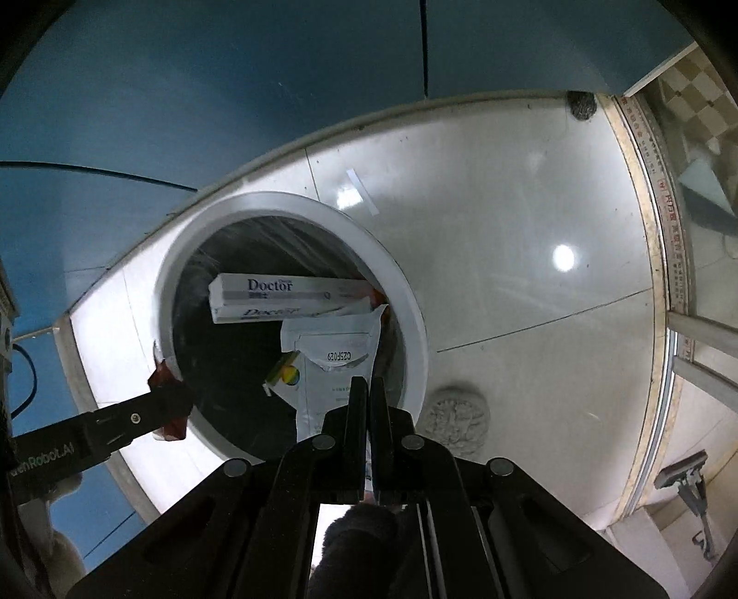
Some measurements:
[request] How much deeper does the round grey ornament located at <456, 419> sit in the image than the blurred red wrapper located at <161, 376> (inches)?
[reply] 9.2in.
[request] Tell me which of the surface at <184, 355> and the surface at <488, 251> is more distant from the lens.
[reply] The surface at <488, 251> is deeper.
[request] What's the spatial distance between the round grey ornament located at <456, 419> and the surface at <184, 355> (inches)?
[reply] Just about 16.1in.
